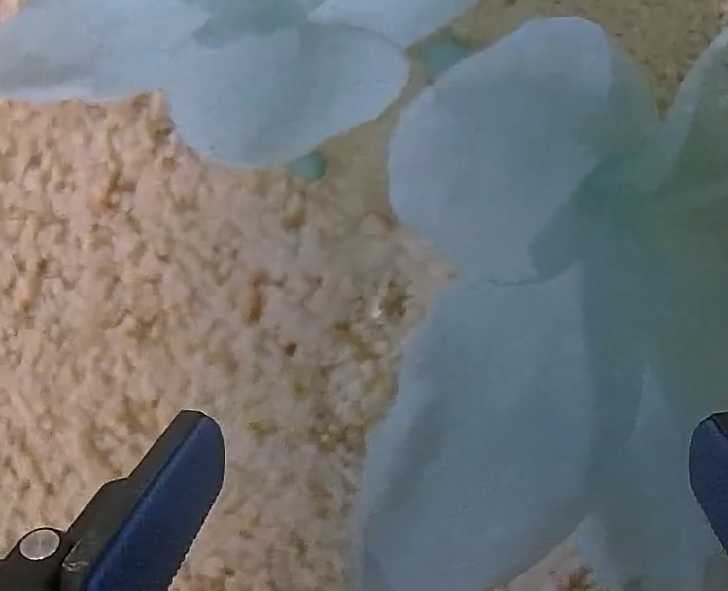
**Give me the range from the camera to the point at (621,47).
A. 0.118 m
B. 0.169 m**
B.

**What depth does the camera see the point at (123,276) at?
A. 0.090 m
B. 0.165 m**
B.

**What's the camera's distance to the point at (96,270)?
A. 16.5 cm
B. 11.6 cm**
A.

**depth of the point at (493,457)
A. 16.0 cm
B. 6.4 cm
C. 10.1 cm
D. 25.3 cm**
A.

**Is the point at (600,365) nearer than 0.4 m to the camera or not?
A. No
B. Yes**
B.

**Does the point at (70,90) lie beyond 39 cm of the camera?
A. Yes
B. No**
B.

